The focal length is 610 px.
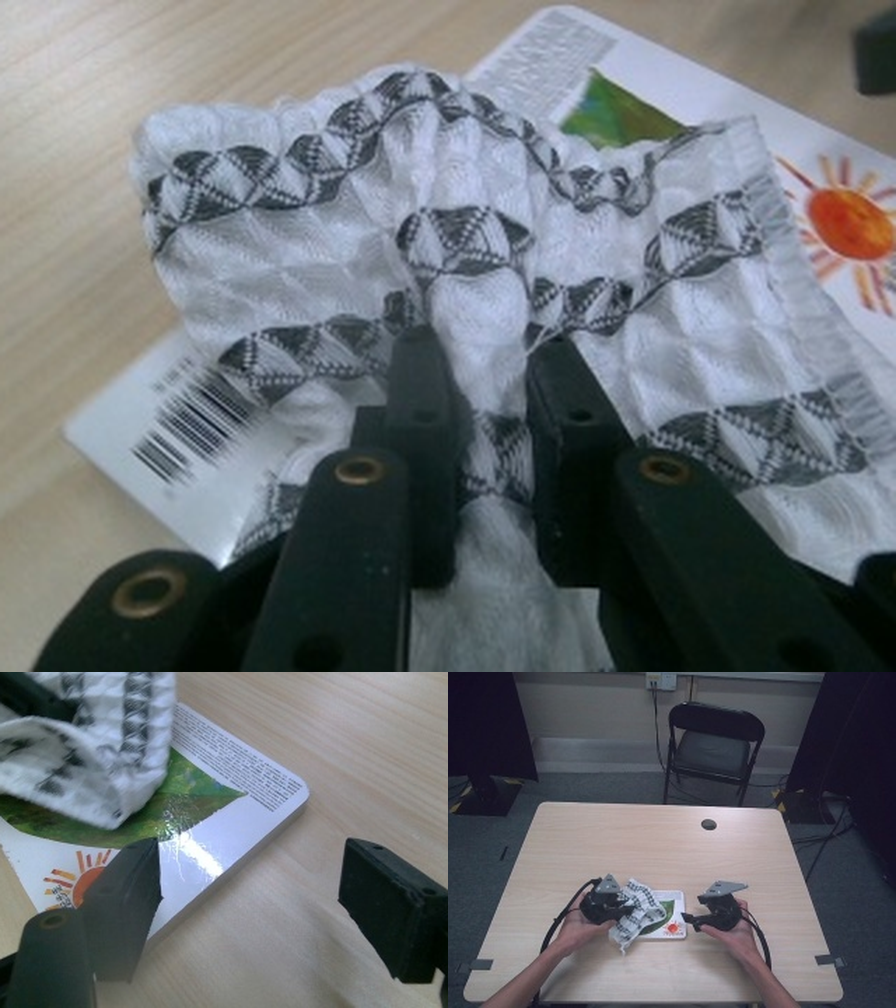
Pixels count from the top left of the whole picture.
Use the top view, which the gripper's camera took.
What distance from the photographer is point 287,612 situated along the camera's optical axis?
0.164ft

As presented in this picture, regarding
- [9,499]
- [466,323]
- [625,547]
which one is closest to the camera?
[625,547]

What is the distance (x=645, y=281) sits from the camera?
105 millimetres

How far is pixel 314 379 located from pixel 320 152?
3.5cm

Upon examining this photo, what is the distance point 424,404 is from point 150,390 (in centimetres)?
7.0

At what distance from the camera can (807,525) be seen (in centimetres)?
8.4

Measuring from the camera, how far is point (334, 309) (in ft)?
0.314

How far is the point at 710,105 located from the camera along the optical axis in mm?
174

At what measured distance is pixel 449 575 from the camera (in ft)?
0.248

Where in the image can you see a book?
[863, 231]

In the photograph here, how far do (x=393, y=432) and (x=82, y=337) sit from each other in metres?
0.097

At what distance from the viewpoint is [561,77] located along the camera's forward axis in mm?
171

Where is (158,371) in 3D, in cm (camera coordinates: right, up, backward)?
(-5.5, -0.7, -11.3)

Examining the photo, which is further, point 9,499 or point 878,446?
point 9,499

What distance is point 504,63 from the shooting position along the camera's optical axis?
0.172 metres

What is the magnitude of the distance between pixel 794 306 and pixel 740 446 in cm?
2.7

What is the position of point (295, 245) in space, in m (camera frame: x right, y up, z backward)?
(-0.024, 0.014, -0.094)
